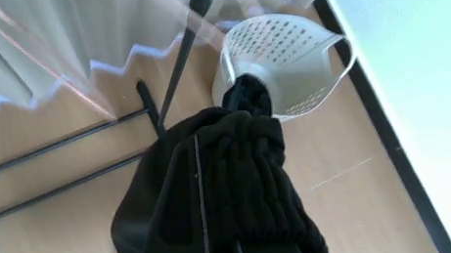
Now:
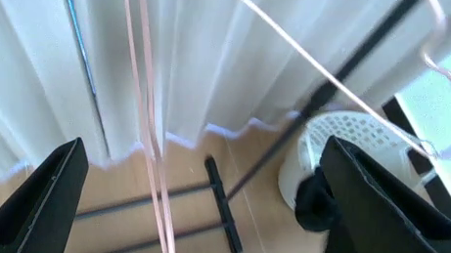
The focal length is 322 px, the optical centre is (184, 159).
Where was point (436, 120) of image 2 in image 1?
[361, 12]
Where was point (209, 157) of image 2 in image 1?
[140, 81]
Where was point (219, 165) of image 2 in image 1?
[151, 88]
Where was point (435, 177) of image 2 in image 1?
[362, 71]
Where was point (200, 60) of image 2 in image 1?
out of view
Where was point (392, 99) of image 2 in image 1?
out of view
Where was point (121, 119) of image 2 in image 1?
[29, 53]
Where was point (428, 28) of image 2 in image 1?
out of view
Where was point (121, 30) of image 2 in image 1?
out of view
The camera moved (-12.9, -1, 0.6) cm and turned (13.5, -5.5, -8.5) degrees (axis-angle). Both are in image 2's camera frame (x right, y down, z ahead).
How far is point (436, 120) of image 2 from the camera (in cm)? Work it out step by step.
In image 1: (361, 12)
Lens distortion: small
Without the rotation = (361, 12) rotated by (-13.5, 5.5, 8.5) degrees = (404, 119)
Parallax in x = 404 - 436 = -32 px
Pixels from centre = 404 - 184 = 220 px
Depth = (focal length * move right - pixels from centre * move ahead) / parallax = (322 * (-12.9) - 220 * 0.6) / (-32) = (-4153.8 - 132) / (-32) = -4285.8 / (-32) = 133.9 cm
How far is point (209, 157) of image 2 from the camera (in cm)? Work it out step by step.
In image 1: (140, 81)
Lens distortion: small
Without the rotation = (140, 81) rotated by (-13.5, 5.5, 8.5) degrees = (178, 155)
Parallax in x = 178 - 209 = -31 px
Pixels from centre = 178 - 184 = -6 px
Depth = (focal length * move right - pixels from centre * move ahead) / parallax = (322 * (-12.9) - (-6) * 0.6) / (-31) = (-4153.8 - (-3.6)) / (-31) = -4150.2 / (-31) = 133.9 cm
